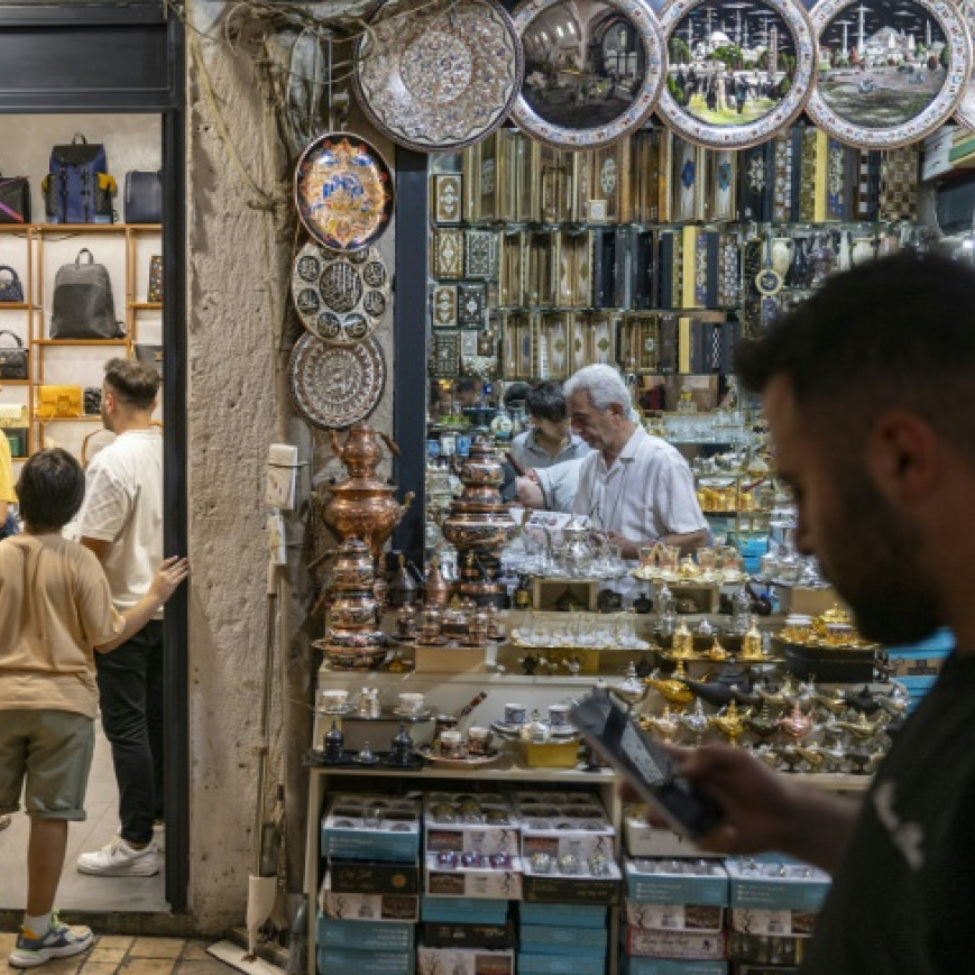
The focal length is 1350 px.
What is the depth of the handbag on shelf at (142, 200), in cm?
654.3
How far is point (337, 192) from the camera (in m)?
3.93
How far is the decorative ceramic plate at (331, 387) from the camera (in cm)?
405.9
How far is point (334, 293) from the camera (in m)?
3.99
